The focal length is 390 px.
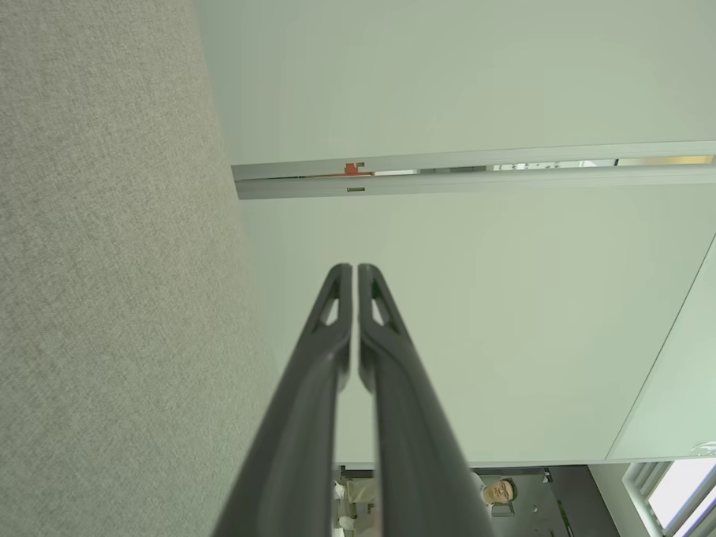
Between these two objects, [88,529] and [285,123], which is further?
[285,123]

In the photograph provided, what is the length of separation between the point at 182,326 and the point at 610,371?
43.99 inches

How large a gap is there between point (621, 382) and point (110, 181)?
1252 mm

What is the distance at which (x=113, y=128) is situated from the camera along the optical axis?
0.704 feet

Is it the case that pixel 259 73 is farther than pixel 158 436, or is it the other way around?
pixel 259 73

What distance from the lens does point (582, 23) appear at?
0.598 meters

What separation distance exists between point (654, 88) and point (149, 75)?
0.785 meters

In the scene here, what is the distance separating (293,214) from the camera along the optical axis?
2.619ft

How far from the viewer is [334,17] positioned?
0.604m

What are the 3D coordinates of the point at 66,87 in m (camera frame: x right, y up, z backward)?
(-0.147, 0.092, -0.181)

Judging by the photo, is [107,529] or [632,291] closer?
[107,529]

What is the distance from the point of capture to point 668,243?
2.698 ft

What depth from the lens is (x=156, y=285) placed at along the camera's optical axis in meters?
0.253

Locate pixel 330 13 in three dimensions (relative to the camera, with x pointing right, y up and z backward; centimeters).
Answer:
(-4.4, 41.3, -60.1)

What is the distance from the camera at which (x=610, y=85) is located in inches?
25.62

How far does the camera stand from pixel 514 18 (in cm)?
60.0

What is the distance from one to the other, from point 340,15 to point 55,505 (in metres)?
0.686

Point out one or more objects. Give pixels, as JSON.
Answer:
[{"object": "person", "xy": [501, 493]}]
